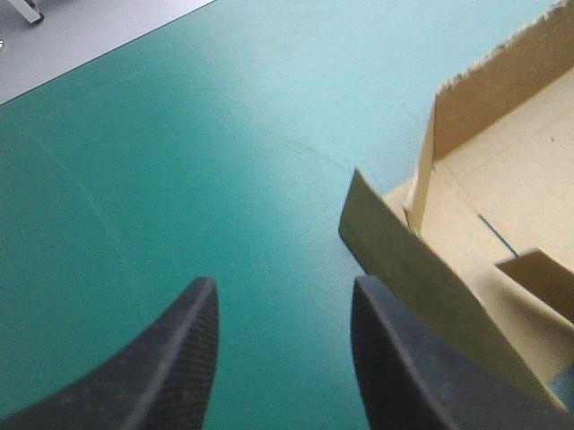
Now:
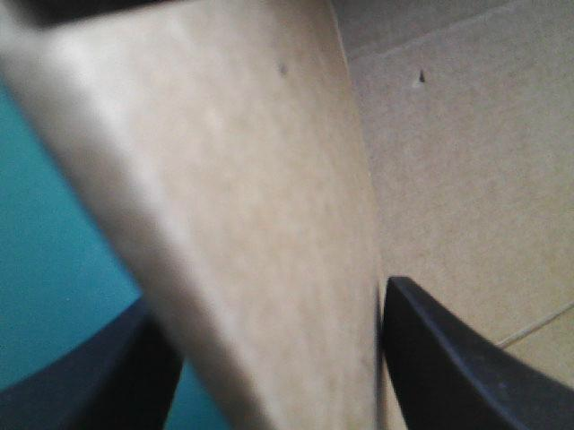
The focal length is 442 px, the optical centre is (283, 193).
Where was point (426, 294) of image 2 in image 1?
on the gripper
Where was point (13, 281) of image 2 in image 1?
[190, 212]
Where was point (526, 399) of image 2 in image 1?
on the gripper
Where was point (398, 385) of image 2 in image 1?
on the gripper
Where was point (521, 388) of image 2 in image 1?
on the gripper
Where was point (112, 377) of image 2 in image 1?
on the gripper
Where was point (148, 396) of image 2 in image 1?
on the gripper
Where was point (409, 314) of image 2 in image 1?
on the gripper
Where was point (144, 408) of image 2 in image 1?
on the gripper
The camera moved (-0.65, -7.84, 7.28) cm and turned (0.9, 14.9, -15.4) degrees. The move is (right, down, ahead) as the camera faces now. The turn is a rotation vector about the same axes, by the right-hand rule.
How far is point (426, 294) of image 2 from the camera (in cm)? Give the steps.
Match in image 1: it moves with the camera, so can't triangulate
Estimated depth ≈ 10.5 cm
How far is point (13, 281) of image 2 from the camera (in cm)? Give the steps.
Match in image 1: (190, 212)
Lens distortion: small
Corrected for the turn = (190, 212) rotated by (-0.9, -14.9, 15.4) degrees = (58, 177)
Shift in y = 177 - 281 = -104 px
Pixels from centre = 177 - 193 = -16 px
Depth = (focal length · move down - pixels from centre · move ahead) / shift = (442 · (-7.84) - (-16) · 7.28) / (-104) = (-3465.28 - (-116.48)) / (-104) = -3348.8 / (-104) = 32.2 cm
